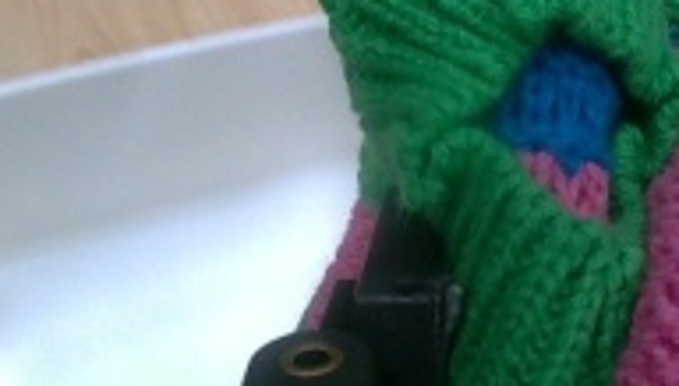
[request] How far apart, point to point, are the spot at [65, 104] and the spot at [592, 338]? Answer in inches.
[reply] Looks like 7.8 in.
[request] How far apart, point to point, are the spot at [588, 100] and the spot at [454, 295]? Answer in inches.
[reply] Looks like 1.0 in.
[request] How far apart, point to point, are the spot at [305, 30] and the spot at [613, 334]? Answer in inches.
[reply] Looks like 7.4 in.
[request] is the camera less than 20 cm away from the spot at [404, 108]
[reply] yes
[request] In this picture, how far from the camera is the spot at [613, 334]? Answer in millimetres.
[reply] 72 mm or so.
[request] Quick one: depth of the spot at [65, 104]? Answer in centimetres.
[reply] 23.8 cm from the camera.
